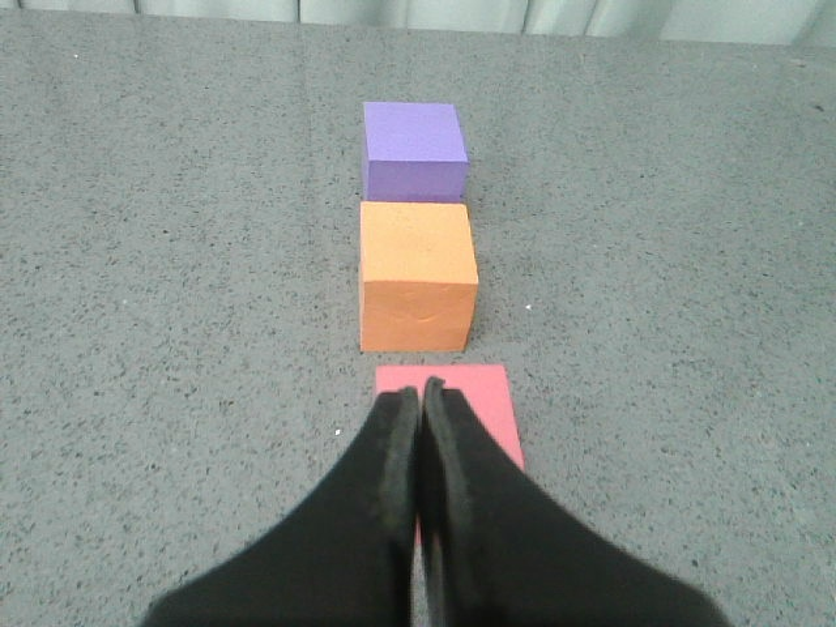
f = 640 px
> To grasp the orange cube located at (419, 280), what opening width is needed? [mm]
59 millimetres
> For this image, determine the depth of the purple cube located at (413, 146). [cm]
39.2 centimetres
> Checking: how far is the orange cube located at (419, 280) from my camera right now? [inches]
12.5 inches
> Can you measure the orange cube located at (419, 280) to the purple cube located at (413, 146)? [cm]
11.0 centimetres
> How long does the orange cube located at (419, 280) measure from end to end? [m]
0.082 metres
